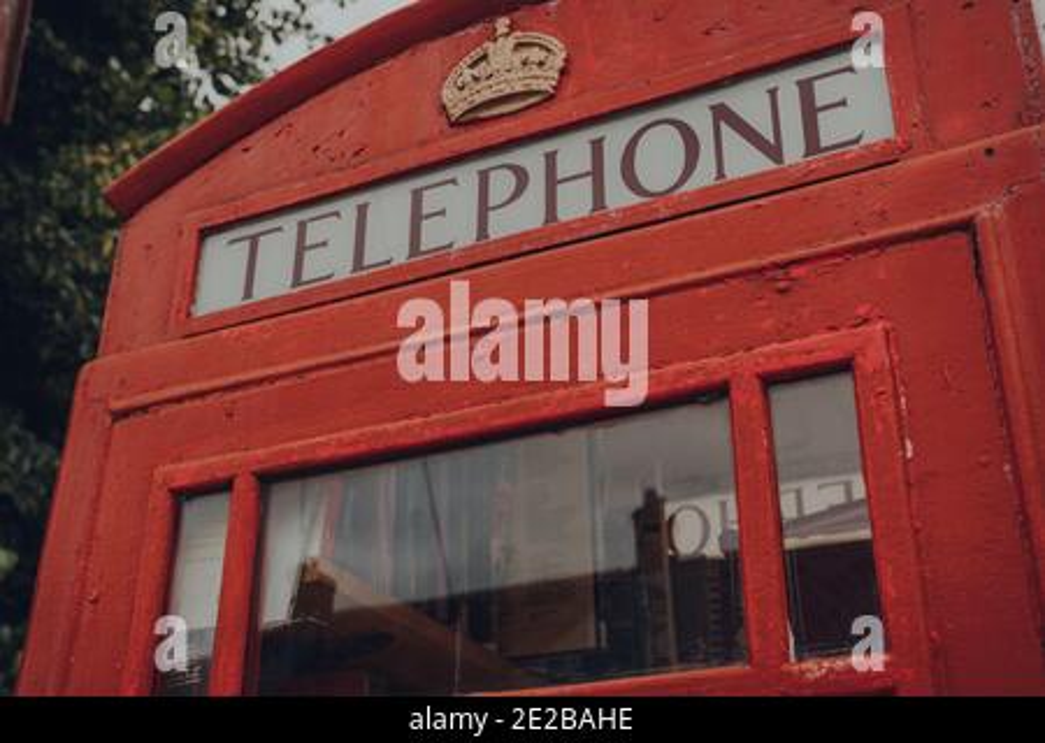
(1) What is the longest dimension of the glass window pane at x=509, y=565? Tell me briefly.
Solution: around 39 cm
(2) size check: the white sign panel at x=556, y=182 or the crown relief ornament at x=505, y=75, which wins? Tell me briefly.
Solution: The white sign panel is larger.
